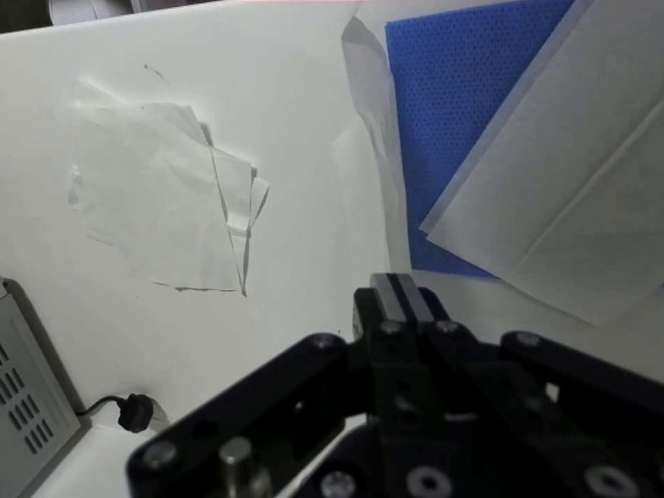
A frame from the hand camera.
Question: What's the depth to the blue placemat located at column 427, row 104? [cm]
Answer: 32.5 cm

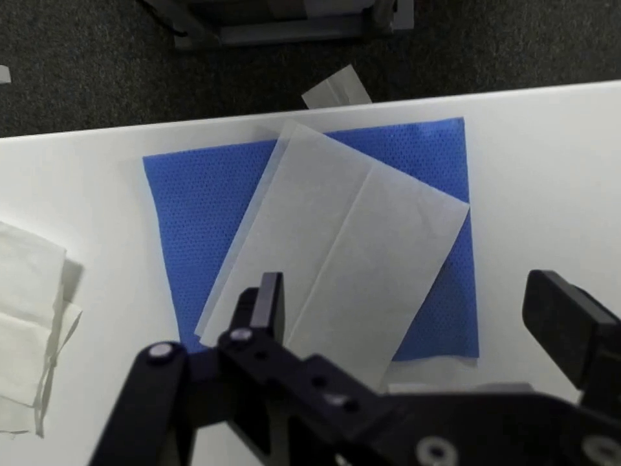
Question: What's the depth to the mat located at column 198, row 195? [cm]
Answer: 35.1 cm

